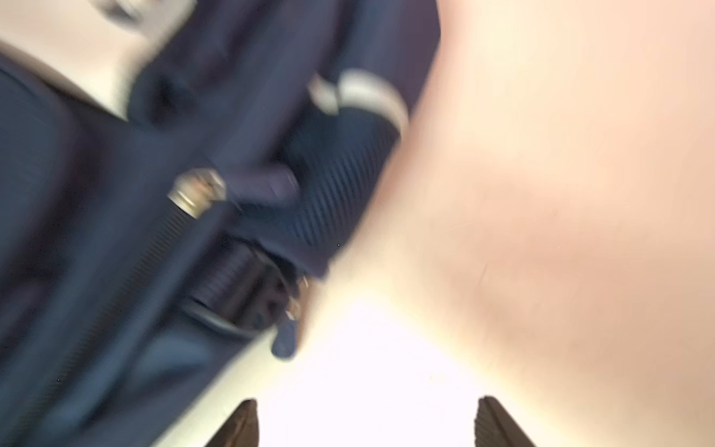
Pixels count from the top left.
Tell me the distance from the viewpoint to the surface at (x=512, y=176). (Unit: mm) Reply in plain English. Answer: The range from the camera to the surface at (x=512, y=176) is 210 mm.
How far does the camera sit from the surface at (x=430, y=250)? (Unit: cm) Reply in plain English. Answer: Seen from the camera, the surface at (x=430, y=250) lies at a depth of 20.5 cm.
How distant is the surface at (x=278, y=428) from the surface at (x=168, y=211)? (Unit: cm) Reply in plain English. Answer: The segment joining the surface at (x=168, y=211) and the surface at (x=278, y=428) has a length of 12.1 cm.
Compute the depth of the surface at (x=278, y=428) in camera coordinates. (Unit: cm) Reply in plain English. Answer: The depth of the surface at (x=278, y=428) is 19.3 cm.
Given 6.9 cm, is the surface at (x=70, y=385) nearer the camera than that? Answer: No.
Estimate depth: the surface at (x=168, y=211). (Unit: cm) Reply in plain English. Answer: The surface at (x=168, y=211) has a depth from the camera of 13.7 cm.
